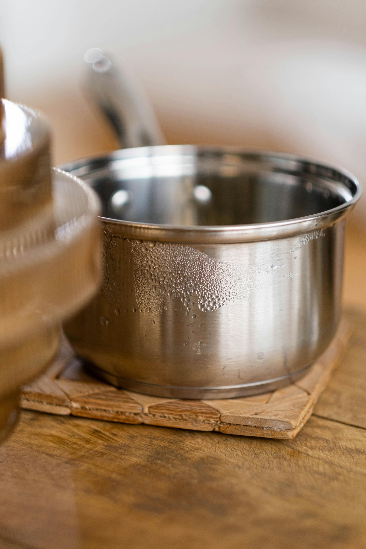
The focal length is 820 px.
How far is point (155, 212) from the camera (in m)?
0.605
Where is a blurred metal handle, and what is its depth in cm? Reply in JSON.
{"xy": [121, 101], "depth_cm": 64.5}
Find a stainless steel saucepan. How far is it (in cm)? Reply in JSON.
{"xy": [206, 257], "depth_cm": 40.3}
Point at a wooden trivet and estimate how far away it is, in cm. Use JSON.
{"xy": [185, 414], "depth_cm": 42.9}
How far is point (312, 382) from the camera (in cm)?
46.1
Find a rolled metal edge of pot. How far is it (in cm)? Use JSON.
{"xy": [224, 230], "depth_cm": 38.9}
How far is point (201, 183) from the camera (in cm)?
59.4
